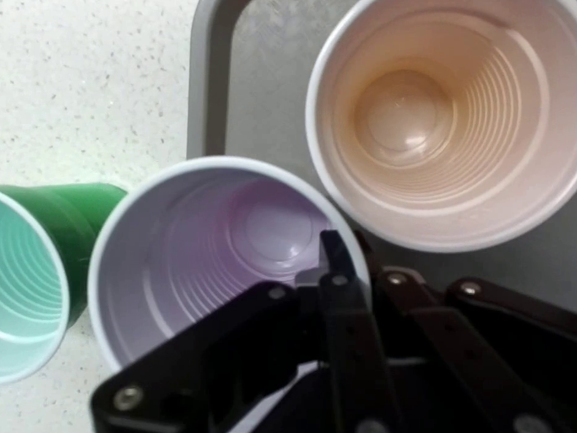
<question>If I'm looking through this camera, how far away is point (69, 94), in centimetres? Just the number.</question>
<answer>28.0</answer>
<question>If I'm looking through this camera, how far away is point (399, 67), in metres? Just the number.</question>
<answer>0.254</answer>
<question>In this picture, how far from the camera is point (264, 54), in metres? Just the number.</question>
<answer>0.266</answer>
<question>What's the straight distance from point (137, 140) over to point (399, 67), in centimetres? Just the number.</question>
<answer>16.3</answer>
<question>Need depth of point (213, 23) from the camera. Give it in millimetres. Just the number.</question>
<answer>260</answer>
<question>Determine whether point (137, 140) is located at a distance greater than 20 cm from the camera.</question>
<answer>Yep.</answer>
